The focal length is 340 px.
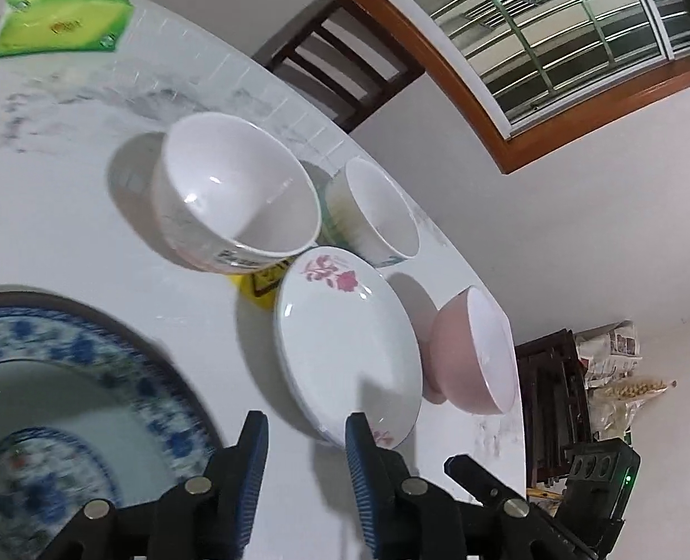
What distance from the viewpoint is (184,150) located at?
193 millimetres

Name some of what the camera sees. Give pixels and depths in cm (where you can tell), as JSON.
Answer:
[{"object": "dark chair", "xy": [340, 64], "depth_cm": 87.9}, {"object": "larger white bowl", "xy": [234, 191], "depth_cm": 25.8}, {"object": "white marble-veined worktop", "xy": [34, 180], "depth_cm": 14.3}, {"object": "smaller white bowl", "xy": [379, 213], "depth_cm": 38.6}, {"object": "blue-and-white plate", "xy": [34, 419], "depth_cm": 9.5}, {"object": "green packet", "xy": [62, 19]}]

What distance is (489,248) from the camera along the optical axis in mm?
1489

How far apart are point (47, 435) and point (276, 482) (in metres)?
0.144

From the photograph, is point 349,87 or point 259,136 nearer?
point 259,136

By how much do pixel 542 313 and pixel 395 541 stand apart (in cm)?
220.0

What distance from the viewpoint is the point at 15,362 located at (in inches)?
3.79

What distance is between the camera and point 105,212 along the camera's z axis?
0.583ft

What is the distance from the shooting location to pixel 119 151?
202 mm

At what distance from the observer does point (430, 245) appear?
1.885 feet

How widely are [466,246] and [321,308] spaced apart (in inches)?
52.78

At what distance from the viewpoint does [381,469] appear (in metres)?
0.082

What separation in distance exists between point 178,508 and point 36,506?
10.9 centimetres

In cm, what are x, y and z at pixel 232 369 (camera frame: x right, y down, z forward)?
(-7.2, 5.7, 20.3)

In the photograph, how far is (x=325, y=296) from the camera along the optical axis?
29.9 cm

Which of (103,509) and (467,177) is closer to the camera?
(103,509)

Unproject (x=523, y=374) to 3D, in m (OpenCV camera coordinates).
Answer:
(1.256, 0.601, 2.073)

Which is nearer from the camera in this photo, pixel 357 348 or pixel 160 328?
pixel 160 328
